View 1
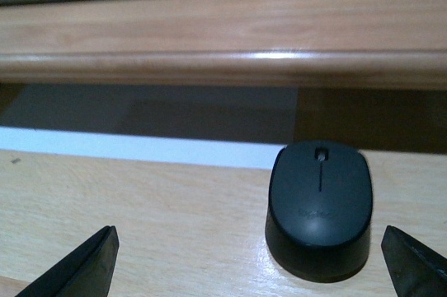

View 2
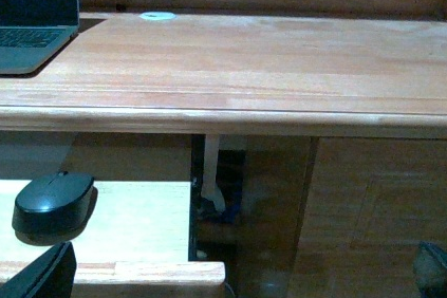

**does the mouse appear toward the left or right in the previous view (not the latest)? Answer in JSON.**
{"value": "right"}

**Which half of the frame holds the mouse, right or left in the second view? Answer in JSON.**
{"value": "left"}

